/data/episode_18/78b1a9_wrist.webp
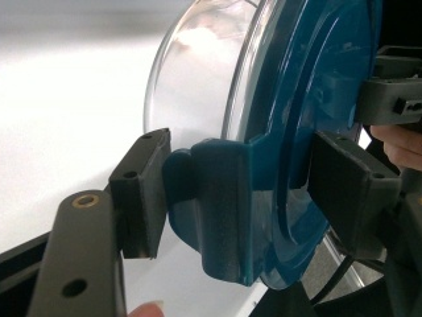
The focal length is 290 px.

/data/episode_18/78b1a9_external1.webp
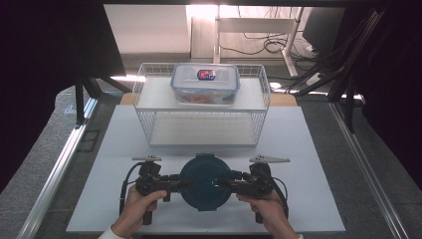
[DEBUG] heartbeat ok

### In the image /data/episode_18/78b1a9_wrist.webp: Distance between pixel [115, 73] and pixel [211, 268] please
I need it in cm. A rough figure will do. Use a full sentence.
Pixel [115, 73] and pixel [211, 268] sit about 19 cm from each other.

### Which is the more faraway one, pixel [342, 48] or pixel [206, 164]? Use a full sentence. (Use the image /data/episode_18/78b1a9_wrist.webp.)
Seen from the camera, of pixel [342, 48] and pixel [206, 164] the further one is pixel [342, 48].

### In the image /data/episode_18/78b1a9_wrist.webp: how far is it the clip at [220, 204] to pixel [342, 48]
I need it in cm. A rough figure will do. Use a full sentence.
Between the clip at [220, 204] and pixel [342, 48], the distance is 8 cm.

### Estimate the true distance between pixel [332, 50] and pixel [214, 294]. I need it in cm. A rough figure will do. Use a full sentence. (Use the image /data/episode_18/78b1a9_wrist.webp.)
The estimated distance from pixel [214, 294] to pixel [332, 50] is 18 cm.

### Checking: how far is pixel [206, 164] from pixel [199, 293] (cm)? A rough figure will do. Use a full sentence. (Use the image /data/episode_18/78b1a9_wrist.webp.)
A string stretched from pixel [206, 164] to pixel [199, 293] would measure 14 cm.

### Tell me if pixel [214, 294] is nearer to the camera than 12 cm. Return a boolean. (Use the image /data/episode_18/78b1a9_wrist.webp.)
False

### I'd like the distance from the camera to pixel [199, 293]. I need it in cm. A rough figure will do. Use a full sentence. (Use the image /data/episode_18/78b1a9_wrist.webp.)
The camera sees pixel [199, 293] at a depth of 20 cm.

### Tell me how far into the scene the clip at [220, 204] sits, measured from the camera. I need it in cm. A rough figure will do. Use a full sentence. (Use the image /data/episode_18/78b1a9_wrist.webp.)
The clip at [220, 204] sits 9 cm from the camera.

